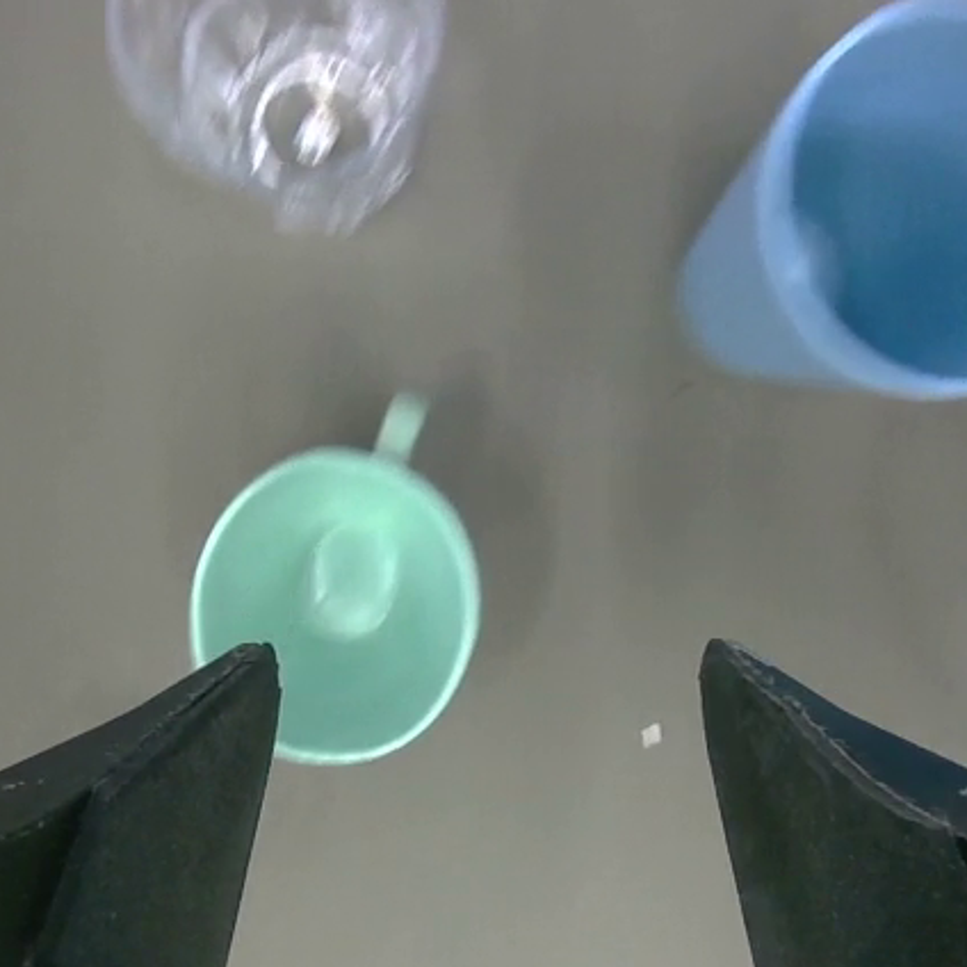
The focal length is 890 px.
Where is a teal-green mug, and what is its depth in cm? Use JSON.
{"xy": [338, 605], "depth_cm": 32.6}
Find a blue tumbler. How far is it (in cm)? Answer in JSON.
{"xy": [927, 206], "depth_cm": 25.6}
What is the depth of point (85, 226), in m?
0.311
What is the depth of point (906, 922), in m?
0.075
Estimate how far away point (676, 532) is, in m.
0.333
